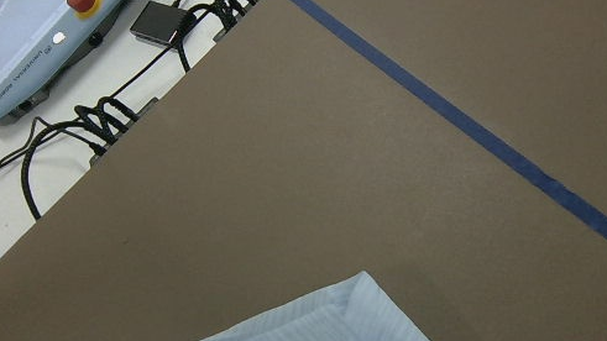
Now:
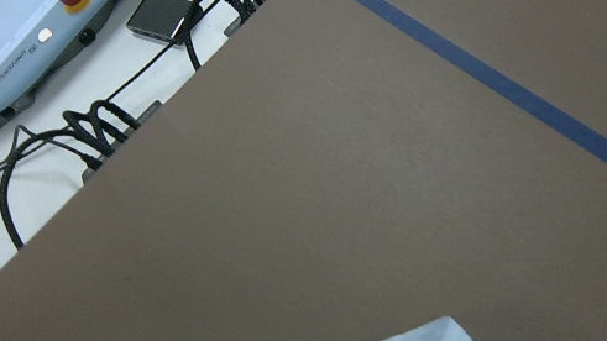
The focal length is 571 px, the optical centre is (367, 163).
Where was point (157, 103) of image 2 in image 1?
[155, 99]
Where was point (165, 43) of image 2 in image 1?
[163, 47]
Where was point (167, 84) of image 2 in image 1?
[163, 83]
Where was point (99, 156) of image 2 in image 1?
[104, 144]
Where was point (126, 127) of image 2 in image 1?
[128, 120]
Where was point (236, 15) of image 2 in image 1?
[223, 25]
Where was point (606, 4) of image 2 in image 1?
[508, 29]
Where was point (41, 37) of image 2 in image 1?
[55, 39]
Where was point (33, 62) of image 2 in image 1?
[49, 61]
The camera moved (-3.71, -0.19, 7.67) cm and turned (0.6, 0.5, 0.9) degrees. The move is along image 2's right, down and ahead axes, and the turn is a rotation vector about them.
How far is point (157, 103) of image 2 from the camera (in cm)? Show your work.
In image 1: (155, 99)
Lens distortion: small
Without the rotation = (155, 99) rotated by (-0.6, -0.5, -0.9) degrees = (149, 108)
Shift in x = 149 - 157 = -8 px, too small to triangulate
Estimated depth ≈ 51.2 cm
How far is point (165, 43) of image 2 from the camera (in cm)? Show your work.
In image 1: (163, 47)
Lens distortion: small
Without the rotation = (163, 47) rotated by (-0.6, -0.5, -0.9) degrees = (156, 56)
Shift in y = 56 - 43 = 13 px
Pixels from centre = 56 - 163 = -107 px
Depth = (focal length · move down - pixels from centre · move ahead) / shift = (571 · (-0.19) - (-107) · 7.67) / 13 = (-108.49 - (-820.69)) / 13 = 712.2 / 13 = 54.8 cm
